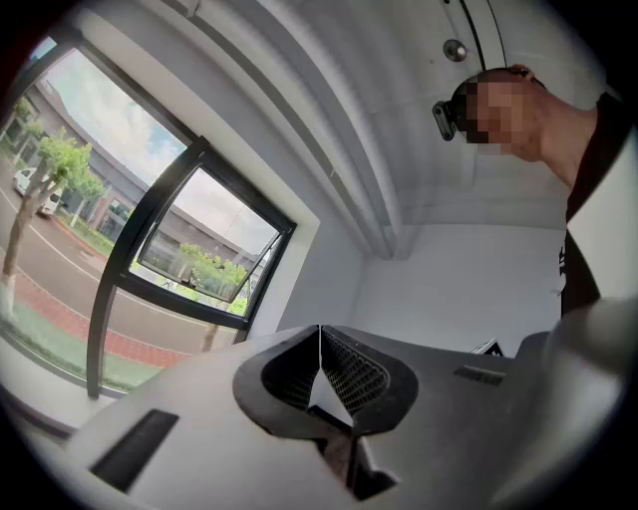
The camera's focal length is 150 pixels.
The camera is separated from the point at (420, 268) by 152.5cm.
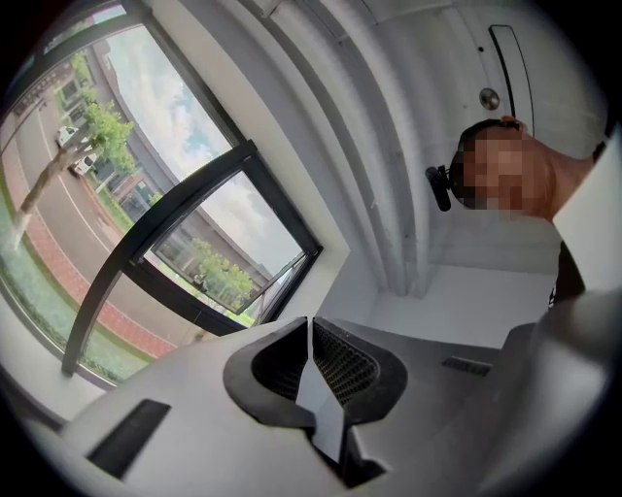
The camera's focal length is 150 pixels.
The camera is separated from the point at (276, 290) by 105.9cm.
